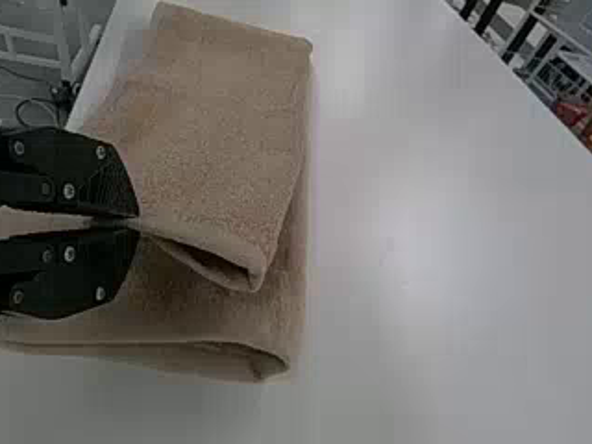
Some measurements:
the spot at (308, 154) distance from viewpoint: 14.1 inches
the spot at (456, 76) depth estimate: 23.0 inches
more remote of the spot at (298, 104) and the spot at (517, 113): The spot at (517, 113)
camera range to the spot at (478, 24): 93.7 inches
